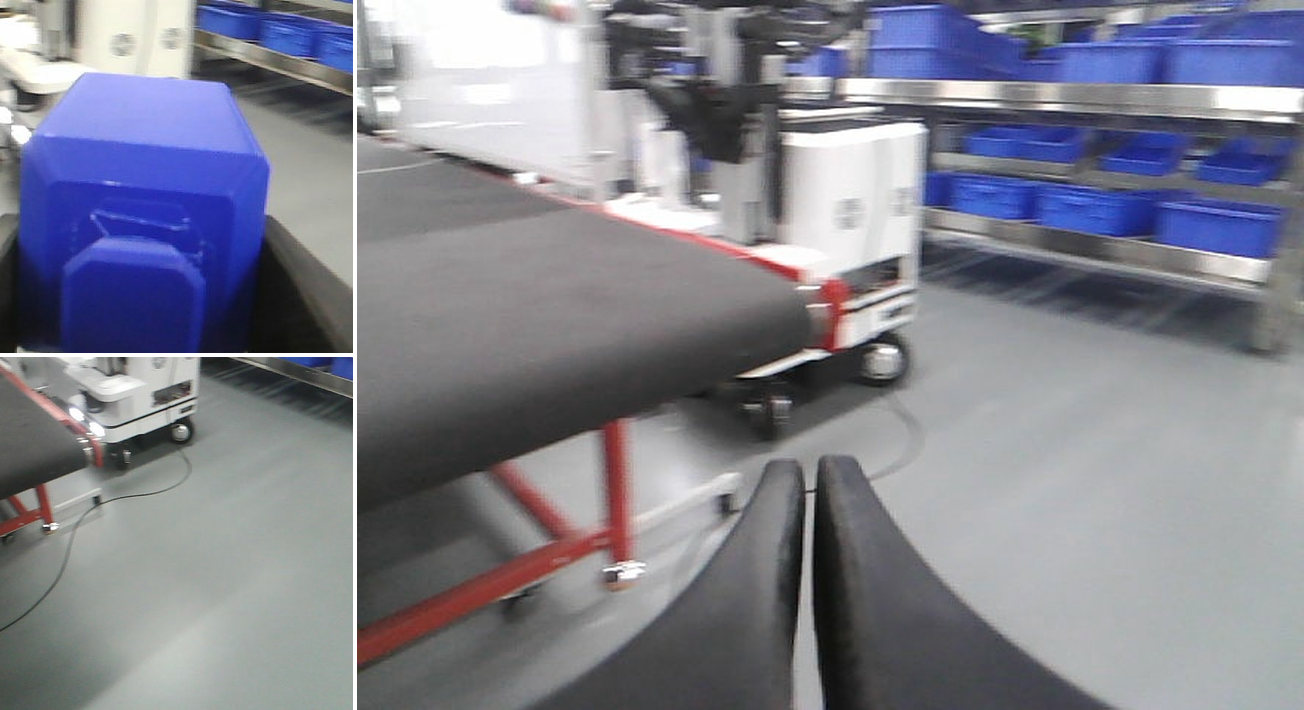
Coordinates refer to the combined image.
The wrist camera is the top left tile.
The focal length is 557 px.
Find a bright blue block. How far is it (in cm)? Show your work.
Location: (145, 179)
Edges: (19, 217), (264, 236)
Apparent size = √((264 - 19)² + (236 - 217)²) = 246 px
Physical size ≈ 4.7 cm
Depth = focal length × physical size / apparent size = 557 × 4.7 / 246 = 10.6 cm
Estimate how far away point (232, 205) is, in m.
0.10
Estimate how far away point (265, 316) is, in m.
0.10
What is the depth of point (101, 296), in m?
0.10
